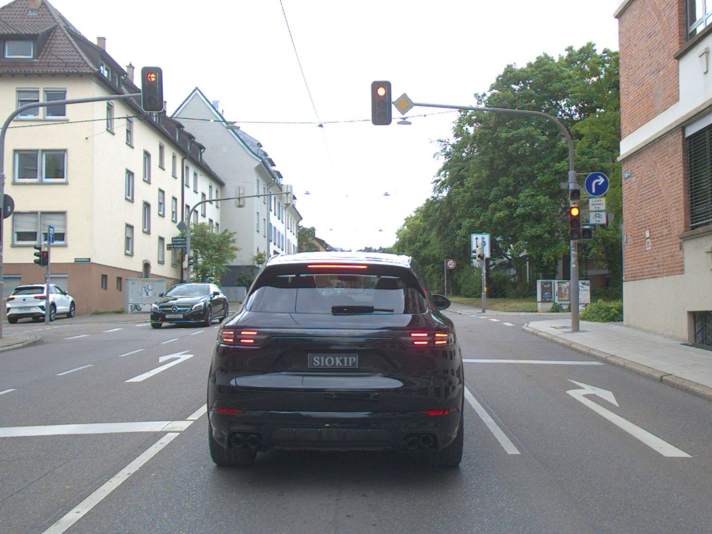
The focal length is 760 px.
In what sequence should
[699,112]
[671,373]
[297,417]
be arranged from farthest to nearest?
[699,112] > [671,373] > [297,417]

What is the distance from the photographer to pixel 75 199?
37707mm

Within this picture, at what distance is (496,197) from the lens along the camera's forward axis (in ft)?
138

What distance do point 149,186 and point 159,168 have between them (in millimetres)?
2691

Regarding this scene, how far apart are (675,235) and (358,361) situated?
13.2m

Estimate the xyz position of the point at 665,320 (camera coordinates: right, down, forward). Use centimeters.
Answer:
(699, 114, 1692)

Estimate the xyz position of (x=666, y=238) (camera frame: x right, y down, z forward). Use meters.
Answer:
(7.00, -0.62, 16.92)

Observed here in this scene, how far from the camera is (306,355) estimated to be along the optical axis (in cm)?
534

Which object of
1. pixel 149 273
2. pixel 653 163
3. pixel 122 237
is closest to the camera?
pixel 653 163

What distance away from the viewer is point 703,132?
15.3 m

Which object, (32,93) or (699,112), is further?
(32,93)

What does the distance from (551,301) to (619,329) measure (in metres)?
18.1

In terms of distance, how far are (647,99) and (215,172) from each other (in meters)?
54.9

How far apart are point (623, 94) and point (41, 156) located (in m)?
28.7

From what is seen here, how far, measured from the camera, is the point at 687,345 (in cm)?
1492

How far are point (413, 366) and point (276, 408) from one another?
3.23 ft

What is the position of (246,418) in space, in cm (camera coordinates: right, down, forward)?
(-75, 99, 529)

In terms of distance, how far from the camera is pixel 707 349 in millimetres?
13978

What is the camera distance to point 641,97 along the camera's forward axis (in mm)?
18389

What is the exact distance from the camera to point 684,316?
52.1 ft

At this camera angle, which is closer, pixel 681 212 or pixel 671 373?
pixel 671 373

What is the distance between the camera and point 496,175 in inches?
1789

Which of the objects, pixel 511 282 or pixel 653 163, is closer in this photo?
pixel 653 163
